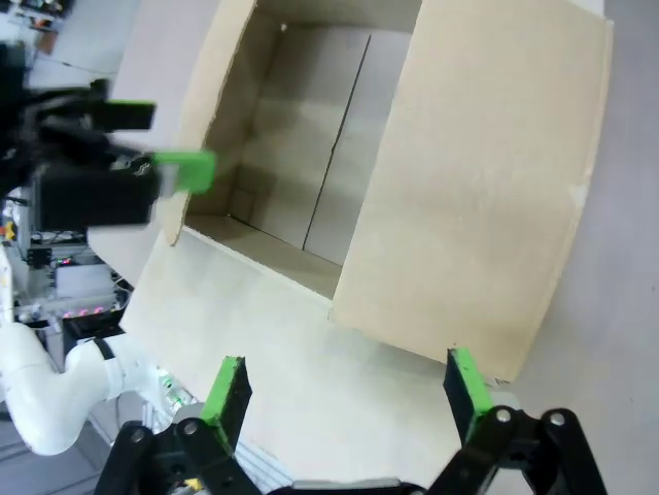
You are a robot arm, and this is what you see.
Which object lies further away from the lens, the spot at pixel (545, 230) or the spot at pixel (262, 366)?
spot at pixel (262, 366)
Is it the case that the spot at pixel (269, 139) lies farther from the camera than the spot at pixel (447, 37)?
yes
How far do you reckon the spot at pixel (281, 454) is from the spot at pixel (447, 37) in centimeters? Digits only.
30.9
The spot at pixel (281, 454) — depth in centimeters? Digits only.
26.0
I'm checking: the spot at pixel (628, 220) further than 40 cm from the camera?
no
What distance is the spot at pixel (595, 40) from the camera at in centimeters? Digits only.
15.7
